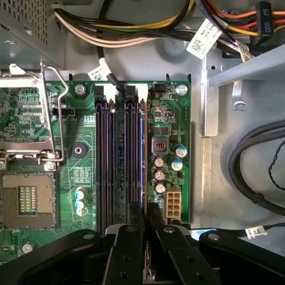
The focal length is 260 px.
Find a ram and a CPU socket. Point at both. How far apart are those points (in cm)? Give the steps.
Ram: pixel (144, 154), depth ~ 17.4 cm
CPU socket: pixel (28, 200), depth ~ 18.8 cm
Difference across the image ~ 9.0 cm
Depth difference = 18.8 - 17.4 = 1.4 cm
Total distance = sqrt(difference across the image**2 + depth difference**2) = sqrt(9.0**2 + 1.4**2) = 9.1 cm
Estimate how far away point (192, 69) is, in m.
0.193
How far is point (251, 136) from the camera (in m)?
0.194
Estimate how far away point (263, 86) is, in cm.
19.6
